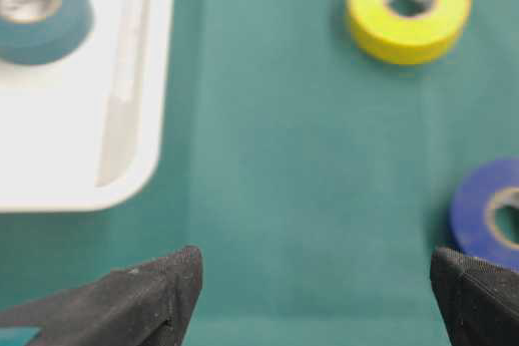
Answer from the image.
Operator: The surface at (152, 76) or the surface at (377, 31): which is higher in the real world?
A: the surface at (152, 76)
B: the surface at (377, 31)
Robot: A
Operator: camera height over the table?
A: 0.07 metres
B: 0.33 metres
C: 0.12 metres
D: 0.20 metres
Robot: B
